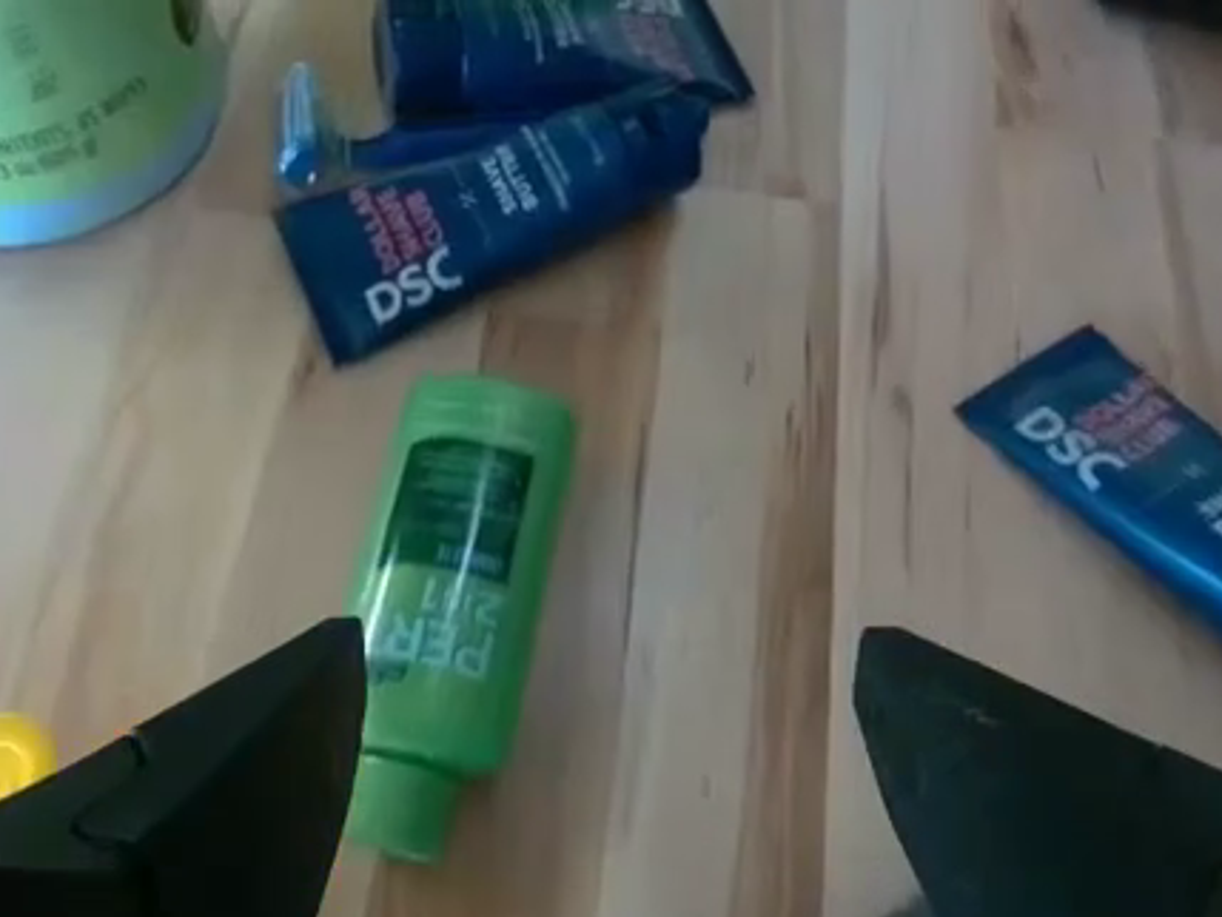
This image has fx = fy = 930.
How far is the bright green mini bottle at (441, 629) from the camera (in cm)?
18.6
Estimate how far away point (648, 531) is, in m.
0.21
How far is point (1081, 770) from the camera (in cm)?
6.9
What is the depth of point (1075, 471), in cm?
21.1
